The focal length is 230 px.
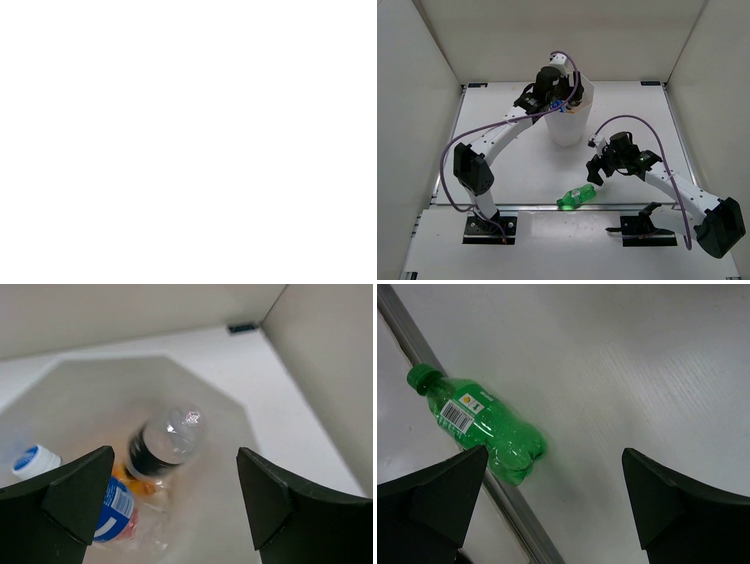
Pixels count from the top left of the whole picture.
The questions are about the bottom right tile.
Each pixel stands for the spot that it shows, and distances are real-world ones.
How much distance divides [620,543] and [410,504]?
0.23m

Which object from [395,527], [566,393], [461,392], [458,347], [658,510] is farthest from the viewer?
[458,347]

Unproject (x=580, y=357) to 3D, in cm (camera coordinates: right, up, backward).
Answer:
(1.7, 7.4, -24.1)

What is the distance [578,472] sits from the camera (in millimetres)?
254

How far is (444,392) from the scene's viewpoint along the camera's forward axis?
21.8 cm

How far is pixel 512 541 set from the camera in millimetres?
276

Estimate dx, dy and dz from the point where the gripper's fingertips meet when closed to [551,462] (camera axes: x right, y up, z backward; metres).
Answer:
(-0.007, -0.023, -0.109)

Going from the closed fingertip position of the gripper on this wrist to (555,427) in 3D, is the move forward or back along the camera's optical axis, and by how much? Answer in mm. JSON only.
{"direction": "forward", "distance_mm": 105}

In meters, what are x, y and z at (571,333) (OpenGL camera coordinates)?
(0.008, 0.099, -0.241)

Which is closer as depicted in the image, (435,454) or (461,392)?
(461,392)

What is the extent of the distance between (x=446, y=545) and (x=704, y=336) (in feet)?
0.85

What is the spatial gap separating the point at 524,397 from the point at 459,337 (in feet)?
0.35

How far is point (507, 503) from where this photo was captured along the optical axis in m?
0.28

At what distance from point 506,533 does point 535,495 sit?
0.06 meters

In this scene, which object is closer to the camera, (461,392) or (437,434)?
(461,392)

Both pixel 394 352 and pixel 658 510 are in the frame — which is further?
pixel 394 352

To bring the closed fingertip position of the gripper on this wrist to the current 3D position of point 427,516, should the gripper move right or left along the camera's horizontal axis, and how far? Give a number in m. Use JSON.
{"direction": "left", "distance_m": 0.046}

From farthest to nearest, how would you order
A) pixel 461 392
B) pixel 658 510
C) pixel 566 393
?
pixel 566 393, pixel 461 392, pixel 658 510

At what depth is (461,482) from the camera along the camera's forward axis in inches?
4.50

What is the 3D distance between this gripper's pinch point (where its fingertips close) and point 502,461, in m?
0.08

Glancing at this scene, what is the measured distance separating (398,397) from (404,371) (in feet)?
0.11

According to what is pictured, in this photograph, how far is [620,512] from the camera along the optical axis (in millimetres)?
249

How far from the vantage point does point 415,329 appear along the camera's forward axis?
0.911 feet

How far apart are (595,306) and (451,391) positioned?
167mm

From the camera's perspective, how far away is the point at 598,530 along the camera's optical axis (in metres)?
0.26

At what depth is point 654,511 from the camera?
9.8cm

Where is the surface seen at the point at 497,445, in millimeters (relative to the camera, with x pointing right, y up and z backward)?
(-61, -16, -210)
